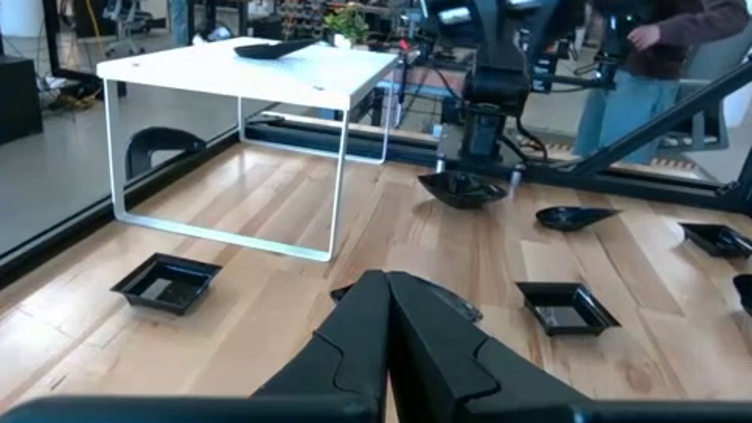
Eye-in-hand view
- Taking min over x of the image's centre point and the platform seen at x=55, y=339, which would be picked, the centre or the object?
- the object
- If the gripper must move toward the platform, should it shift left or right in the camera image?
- left
